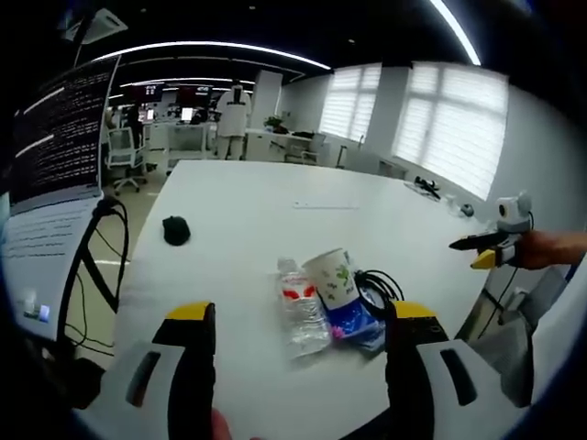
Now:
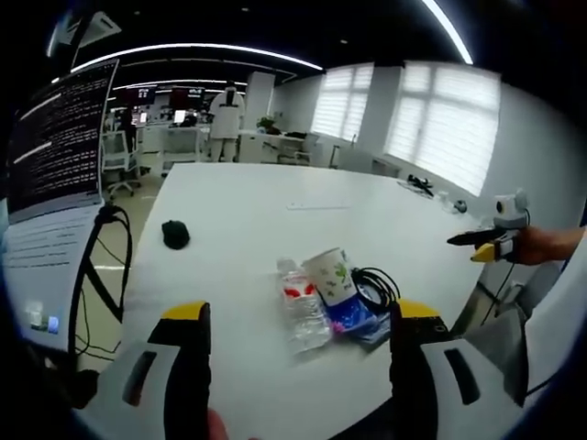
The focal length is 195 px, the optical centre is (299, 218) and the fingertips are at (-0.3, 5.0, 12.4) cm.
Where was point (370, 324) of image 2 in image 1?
[371, 330]
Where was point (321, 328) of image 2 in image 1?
[320, 333]
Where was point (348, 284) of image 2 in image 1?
[351, 287]
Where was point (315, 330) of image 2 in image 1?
[313, 334]
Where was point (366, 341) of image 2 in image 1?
[367, 348]
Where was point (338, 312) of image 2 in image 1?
[339, 316]
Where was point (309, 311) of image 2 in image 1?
[308, 314]
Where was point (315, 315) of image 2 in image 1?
[314, 319]
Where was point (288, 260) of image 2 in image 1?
[289, 260]
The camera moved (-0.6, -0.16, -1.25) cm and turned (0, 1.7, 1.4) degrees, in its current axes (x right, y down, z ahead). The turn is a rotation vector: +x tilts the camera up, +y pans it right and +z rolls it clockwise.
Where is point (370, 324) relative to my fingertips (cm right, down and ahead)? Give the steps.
In image 1: (371, 330)
Lens distortion: too large to triangulate
Depth by eye: about 25.1 cm
Right of the camera: about 10.8 cm
Down from the camera: about 16.0 cm
Offset = (right, down, depth) - fingertips = (10.8, 16.0, 25.1) - (-0.3, 5.0, 12.4) = (11.1, 11.0, 12.7) cm
Between the fingers? no
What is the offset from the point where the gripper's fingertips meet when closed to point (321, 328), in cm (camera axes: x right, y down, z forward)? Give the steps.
In image 1: (320, 333)
Lens distortion: too large to triangulate
Depth by eye: about 25.4 cm
Right of the camera: about 3.3 cm
Down from the camera: about 16.2 cm
Offset = (right, down, depth) - fingertips = (3.3, 16.2, 25.4) - (-0.3, 5.0, 12.4) = (3.6, 11.2, 13.0) cm
Between the fingers? no
